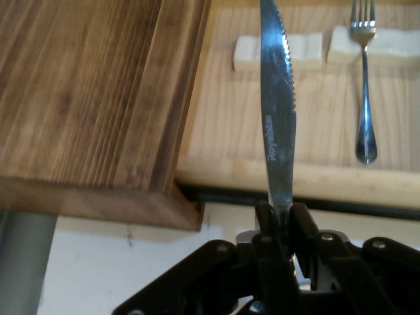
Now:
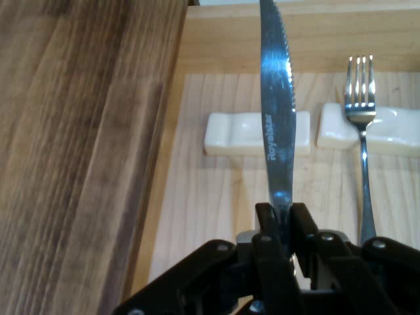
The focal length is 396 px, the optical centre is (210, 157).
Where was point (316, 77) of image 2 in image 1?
[328, 10]
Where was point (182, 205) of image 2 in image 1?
[214, 108]
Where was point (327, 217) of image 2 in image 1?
[333, 117]
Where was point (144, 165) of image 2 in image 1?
[193, 51]
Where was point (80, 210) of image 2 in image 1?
[143, 83]
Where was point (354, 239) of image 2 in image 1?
[354, 130]
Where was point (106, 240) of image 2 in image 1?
[164, 102]
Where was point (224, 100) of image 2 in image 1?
[250, 28]
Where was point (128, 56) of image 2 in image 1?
out of view
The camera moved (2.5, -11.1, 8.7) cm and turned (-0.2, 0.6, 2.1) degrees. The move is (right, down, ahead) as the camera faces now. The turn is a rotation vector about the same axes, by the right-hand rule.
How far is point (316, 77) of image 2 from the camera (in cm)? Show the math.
Match in image 1: (328, 10)
Lens distortion: small
Without the rotation = (328, 10) rotated by (0.2, -0.6, -2.1) degrees = (318, 5)
Parallax in y = 5 - 77 = -72 px
Pixels from centre = 5 - 157 = -152 px
Depth = (focal length * move down - pixels from centre * move ahead) / parallax = (396 * (-11.1) - (-152) * 8.7) / (-72) = (-4395.6 - (-1322.4)) / (-72) = -3073.2 / (-72) = 42.7 cm
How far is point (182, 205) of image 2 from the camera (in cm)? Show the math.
Match in image 1: (214, 108)
Lens distortion: small
Without the rotation = (214, 108) rotated by (0.2, -0.6, -2.1) degrees = (208, 107)
Parallax in y = 107 - 205 = -98 px
Pixels from centre = 107 - 157 = -50 px
Depth = (focal length * move down - pixels from centre * move ahead) / parallax = (396 * (-11.1) - (-50) * 8.7) / (-98) = (-4395.6 - (-435)) / (-98) = -3960.6 / (-98) = 40.4 cm
